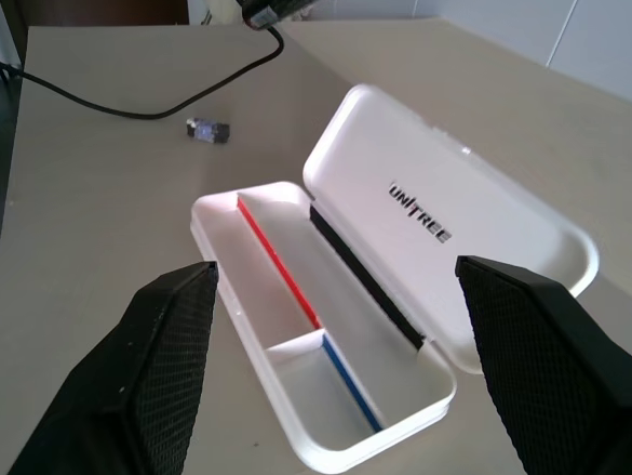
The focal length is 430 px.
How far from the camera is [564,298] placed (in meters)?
0.07

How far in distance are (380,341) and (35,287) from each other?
20.9cm

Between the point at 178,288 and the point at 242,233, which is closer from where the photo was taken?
the point at 178,288

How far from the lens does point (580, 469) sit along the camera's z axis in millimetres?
61

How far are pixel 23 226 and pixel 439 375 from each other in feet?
0.94

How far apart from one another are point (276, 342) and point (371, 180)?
0.12m

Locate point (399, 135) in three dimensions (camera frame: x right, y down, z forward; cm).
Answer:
(5.1, -6.3, 26.6)

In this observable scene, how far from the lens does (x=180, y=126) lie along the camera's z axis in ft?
1.33

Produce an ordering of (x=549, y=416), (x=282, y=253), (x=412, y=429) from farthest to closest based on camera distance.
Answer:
(x=282, y=253)
(x=412, y=429)
(x=549, y=416)

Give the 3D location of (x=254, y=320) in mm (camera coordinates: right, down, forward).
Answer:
(-35, 47, 242)

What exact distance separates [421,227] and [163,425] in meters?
0.20

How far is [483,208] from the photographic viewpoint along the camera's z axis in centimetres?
21.7

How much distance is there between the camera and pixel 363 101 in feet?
0.96

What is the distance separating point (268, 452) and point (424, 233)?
14.0 cm

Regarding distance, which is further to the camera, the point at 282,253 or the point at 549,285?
the point at 282,253

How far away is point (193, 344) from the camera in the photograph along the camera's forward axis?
0.271ft

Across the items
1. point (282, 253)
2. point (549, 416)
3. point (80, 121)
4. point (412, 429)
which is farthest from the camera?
point (80, 121)

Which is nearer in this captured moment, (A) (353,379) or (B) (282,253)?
(A) (353,379)

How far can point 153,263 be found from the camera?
0.27 metres

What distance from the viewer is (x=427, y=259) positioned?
239 mm

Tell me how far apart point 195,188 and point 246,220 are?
0.227 ft

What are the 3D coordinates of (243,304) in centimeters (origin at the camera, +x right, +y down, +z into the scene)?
(-4.3, 3.9, 24.9)

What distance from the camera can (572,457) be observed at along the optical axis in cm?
6.2
